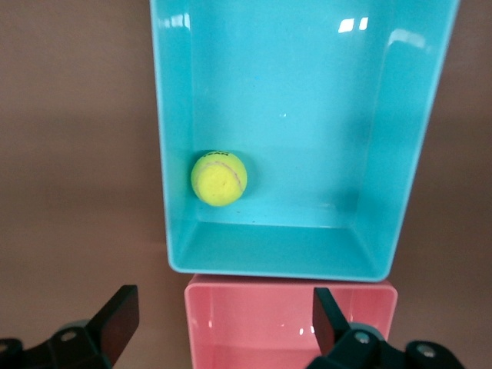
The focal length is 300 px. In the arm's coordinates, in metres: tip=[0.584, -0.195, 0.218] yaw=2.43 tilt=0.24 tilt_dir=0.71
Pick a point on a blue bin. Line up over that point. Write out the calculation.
Blue bin: pixel (407, 154)
Where the gripper would land: (242, 182)
Gap right in the picture ~ 0.158 m
Gap up in the picture ~ 0.044 m
Picture right, in the arm's axes = (cos(yaw), sin(yaw)) = (cos(2.43), sin(2.43)) = (-0.757, 0.653)
Picture up, in the arm's axes = (-sin(yaw), cos(yaw)) = (-0.653, -0.757)
Move = gap right * picture right + gap up * picture up = 0.158 * (-0.757, 0.653) + 0.044 * (-0.653, -0.757) = (-0.148, 0.070) m
Goal = tip + move = (0.584, -0.195) + (-0.148, 0.070) = (0.436, -0.125) m
Length of the move = sqrt((-0.148)**2 + 0.070**2) = 0.164 m
Lined up already (within 0.02 m)? 0.164 >= 0.02, so no
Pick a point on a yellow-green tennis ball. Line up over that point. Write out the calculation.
Yellow-green tennis ball: pixel (219, 179)
Where the gripper would land: (242, 182)
Gap right in the picture ~ -0.025 m
Gap up in the picture ~ 0.008 m
Picture right, in the arm's axes = (cos(yaw), sin(yaw)) = (cos(2.43), sin(2.43)) = (-0.757, 0.653)
Picture up, in the arm's axes = (-sin(yaw), cos(yaw)) = (-0.653, -0.757)
Move = gap right * picture right + gap up * picture up = -0.025 * (-0.757, 0.653) + 0.008 * (-0.653, -0.757) = (0.014, -0.022) m
Goal = tip + move = (0.584, -0.195) + (0.014, -0.022) = (0.598, -0.217) m
Length of the move = sqrt(0.014**2 + (-0.022)**2) = 0.026 m
Lined up already (within 0.02 m)? 0.026 >= 0.02, so no
